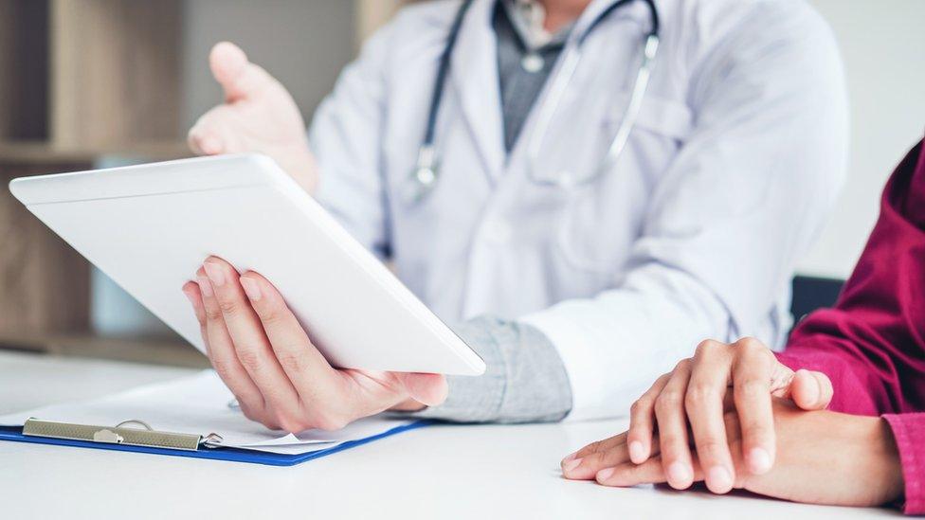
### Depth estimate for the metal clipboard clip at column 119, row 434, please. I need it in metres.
0.788 metres.

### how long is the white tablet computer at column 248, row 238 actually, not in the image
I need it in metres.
0.248 metres.

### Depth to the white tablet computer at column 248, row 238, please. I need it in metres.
0.710 metres.

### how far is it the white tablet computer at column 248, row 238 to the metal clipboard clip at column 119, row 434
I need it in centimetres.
15.3 centimetres.

